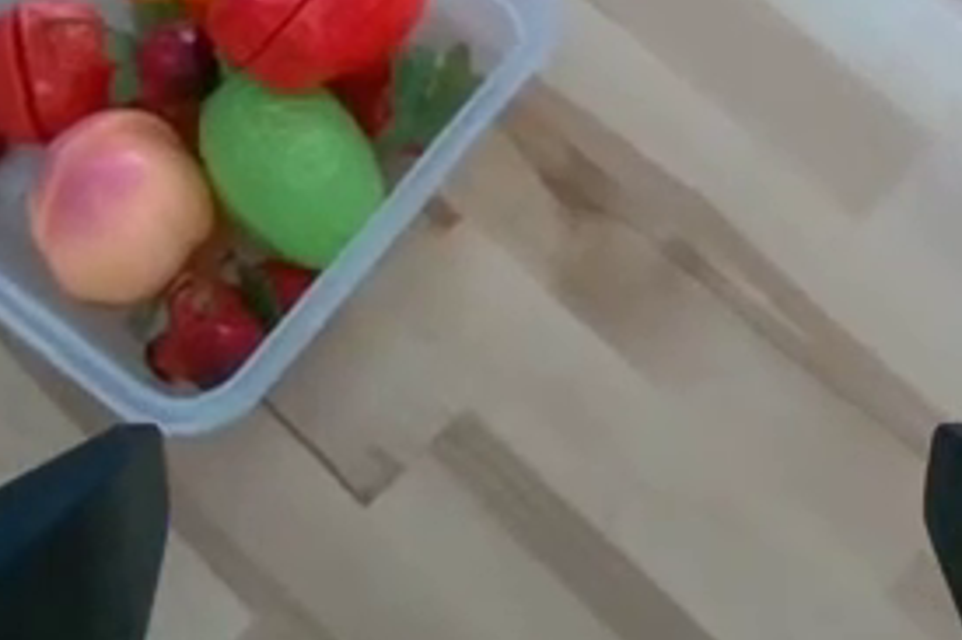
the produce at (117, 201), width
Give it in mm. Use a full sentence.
Width-wise, the produce at (117, 201) comes in at 49 millimeters.
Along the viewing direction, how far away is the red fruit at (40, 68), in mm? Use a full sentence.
Relative to the camera, the red fruit at (40, 68) sits at a depth of 337 millimeters.
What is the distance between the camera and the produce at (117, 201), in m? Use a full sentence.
The z-distance from the camera to the produce at (117, 201) is 0.321 meters.
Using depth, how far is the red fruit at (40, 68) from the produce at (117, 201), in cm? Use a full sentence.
In the real scene, the red fruit at (40, 68) and the produce at (117, 201) are separated by 5.2 centimeters, point to point.
